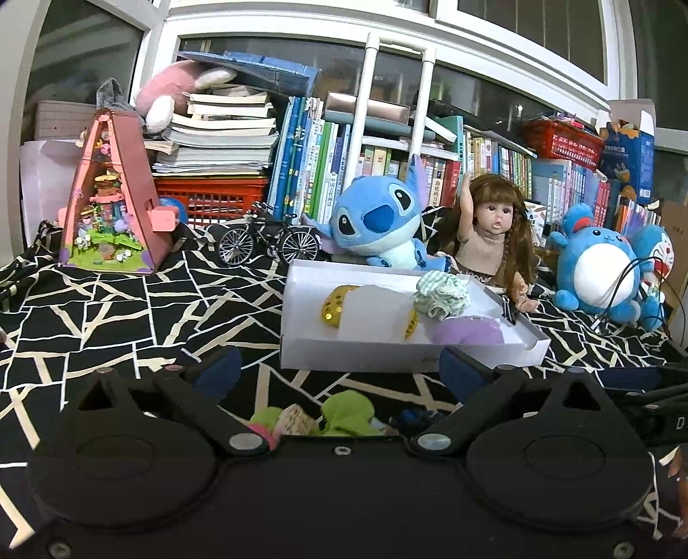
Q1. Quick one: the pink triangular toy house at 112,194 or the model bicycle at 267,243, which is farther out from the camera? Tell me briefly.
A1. Farther: the model bicycle

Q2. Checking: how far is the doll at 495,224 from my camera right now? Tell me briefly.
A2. 50.7 centimetres from the camera.

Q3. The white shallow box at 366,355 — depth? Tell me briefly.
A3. The camera is 28.1 centimetres from the white shallow box at 366,355.

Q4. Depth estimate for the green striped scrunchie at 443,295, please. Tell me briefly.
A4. The camera is 35.8 centimetres from the green striped scrunchie at 443,295.

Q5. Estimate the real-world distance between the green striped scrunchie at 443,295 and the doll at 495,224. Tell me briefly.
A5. Around 23.6 centimetres.

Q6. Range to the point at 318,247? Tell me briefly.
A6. 55.9 centimetres or so.

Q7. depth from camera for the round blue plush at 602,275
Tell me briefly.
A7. It's roughly 47.4 centimetres from the lens.

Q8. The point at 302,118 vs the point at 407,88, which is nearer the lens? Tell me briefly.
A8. The point at 302,118, I think.

